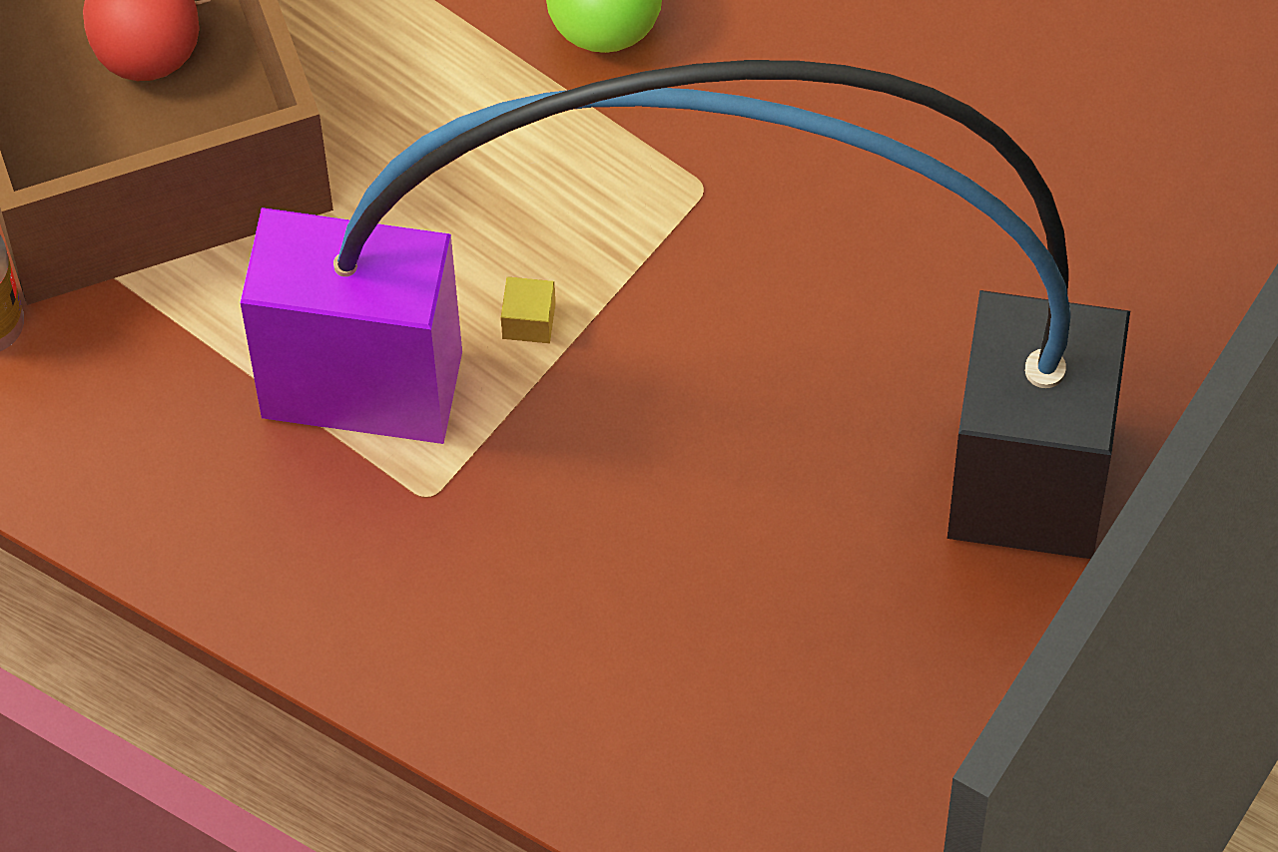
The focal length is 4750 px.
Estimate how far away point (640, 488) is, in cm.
289.6
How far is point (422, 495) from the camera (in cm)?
289.4
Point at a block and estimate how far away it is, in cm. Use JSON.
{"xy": [528, 309], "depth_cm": 291.6}
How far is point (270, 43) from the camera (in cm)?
292.8
